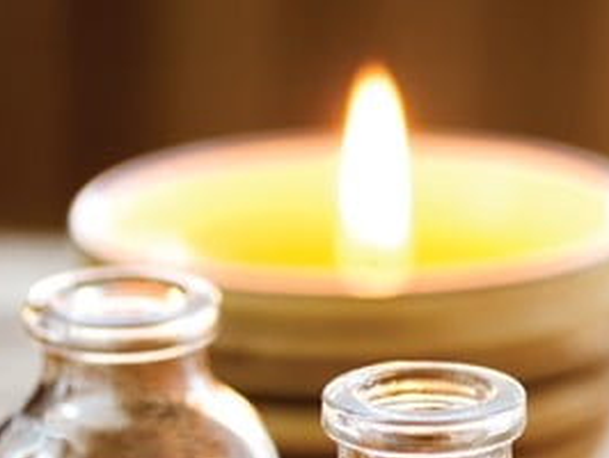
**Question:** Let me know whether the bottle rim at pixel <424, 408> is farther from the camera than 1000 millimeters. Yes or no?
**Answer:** No.

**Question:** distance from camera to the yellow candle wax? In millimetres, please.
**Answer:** Its depth is about 615 millimeters.

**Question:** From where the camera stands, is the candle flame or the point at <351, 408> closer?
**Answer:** The point at <351, 408>, I think.

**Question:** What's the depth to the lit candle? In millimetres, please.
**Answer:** Around 572 millimeters.

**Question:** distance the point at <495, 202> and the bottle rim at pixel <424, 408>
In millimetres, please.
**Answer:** My estimate is 170 millimeters.

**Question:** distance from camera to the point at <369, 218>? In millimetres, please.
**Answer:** 576 millimeters.

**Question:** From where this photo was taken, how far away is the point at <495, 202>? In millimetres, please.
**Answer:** About 618 millimeters from the camera.

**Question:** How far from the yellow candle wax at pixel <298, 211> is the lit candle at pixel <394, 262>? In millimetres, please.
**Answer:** The distance is about 49 millimeters.

